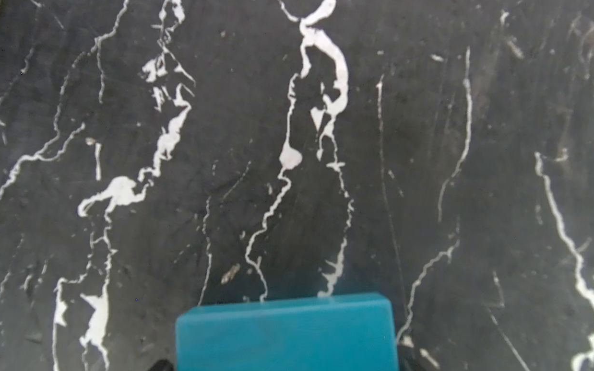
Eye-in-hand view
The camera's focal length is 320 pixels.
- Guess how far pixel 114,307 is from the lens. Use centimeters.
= 10.1
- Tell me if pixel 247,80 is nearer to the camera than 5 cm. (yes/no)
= No.
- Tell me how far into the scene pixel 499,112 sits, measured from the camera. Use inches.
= 4.2
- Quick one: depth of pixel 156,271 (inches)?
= 4.0
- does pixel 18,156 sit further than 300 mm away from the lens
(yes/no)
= No.
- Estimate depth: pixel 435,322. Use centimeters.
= 10.1
